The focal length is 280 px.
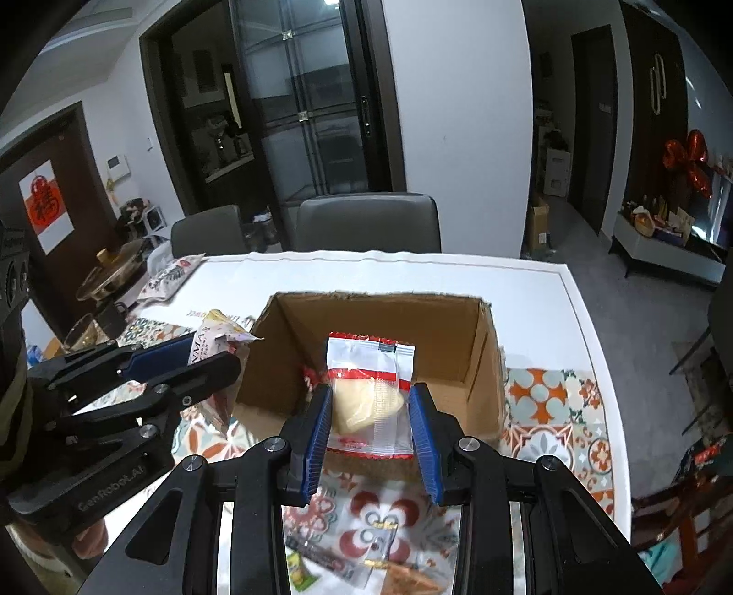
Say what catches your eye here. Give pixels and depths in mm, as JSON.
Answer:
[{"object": "red-striped packet", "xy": [369, 394], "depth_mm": 119}, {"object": "open cardboard box", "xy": [458, 338], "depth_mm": 301}]

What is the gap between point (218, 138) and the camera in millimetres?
2219

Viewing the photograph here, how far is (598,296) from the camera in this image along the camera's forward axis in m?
1.396

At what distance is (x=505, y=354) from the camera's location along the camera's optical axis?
0.387 meters

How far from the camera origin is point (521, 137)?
36.36 inches

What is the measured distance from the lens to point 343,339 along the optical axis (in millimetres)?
133

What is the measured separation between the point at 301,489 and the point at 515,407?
341 millimetres

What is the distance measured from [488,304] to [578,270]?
1956mm

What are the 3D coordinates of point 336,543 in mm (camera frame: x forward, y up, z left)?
(232, -248, 38)

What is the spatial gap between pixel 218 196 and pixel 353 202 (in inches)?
71.21

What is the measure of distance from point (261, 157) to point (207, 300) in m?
1.192

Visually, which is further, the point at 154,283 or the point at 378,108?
the point at 378,108

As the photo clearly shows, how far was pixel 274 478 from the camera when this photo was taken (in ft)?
0.213

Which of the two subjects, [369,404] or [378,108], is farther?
[378,108]

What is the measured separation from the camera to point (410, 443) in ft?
0.368

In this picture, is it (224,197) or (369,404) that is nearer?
(369,404)

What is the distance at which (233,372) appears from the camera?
13.6cm

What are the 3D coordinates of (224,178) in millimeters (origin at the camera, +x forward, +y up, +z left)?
(1891, 1123, 1196)
